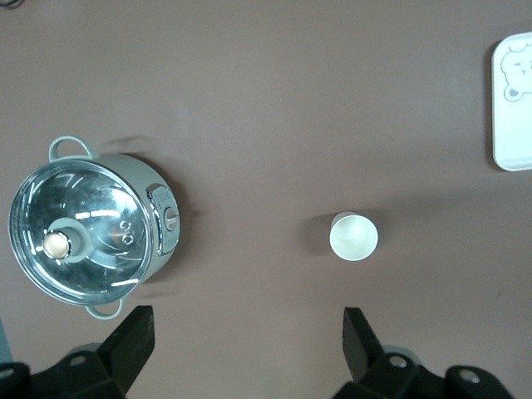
Please report the left/right offset of the cup from the gripper. -> 5.9 in right to line up with the cup.
